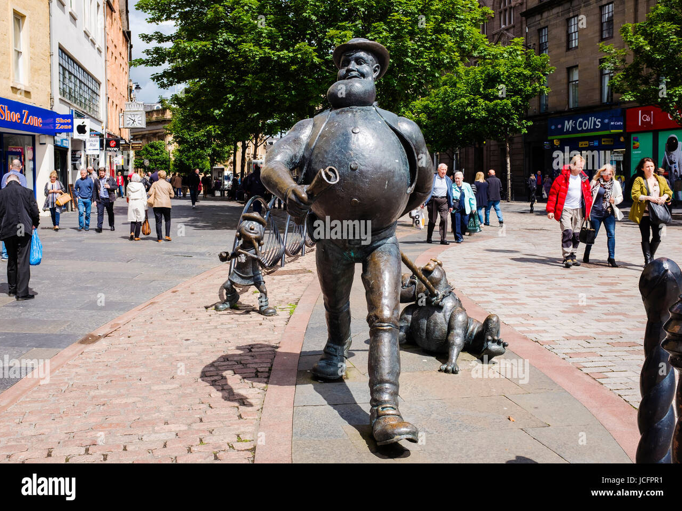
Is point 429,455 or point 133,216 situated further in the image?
point 133,216

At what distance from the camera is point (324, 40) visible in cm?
1805

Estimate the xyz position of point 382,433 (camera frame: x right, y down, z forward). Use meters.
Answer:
(0.22, 0.93, 3.36)

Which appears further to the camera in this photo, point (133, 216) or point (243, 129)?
point (243, 129)

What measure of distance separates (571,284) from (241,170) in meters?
38.4

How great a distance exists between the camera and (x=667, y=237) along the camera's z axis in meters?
16.8

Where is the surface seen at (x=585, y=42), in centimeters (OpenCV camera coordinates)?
(1486, -1296, 3909)

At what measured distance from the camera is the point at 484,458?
3383 millimetres

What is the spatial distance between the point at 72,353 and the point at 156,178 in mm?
13293

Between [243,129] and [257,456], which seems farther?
[243,129]

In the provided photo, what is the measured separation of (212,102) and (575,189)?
12.9m

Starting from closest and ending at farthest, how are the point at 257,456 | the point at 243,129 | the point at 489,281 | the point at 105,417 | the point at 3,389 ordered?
the point at 257,456 < the point at 105,417 < the point at 3,389 < the point at 489,281 < the point at 243,129

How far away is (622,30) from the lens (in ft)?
79.4

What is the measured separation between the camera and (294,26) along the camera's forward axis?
18644mm

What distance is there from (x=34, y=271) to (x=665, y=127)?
1233 inches

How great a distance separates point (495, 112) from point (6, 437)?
3743 centimetres

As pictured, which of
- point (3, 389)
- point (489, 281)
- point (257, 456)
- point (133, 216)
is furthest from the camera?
point (133, 216)

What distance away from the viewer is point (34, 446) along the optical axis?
372 cm

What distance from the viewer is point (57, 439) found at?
3818 mm

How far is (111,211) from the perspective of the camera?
19624mm

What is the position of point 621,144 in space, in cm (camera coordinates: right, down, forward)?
(1576, -626, 3609)

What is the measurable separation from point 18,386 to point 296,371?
7.03ft

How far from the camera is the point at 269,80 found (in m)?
19.0
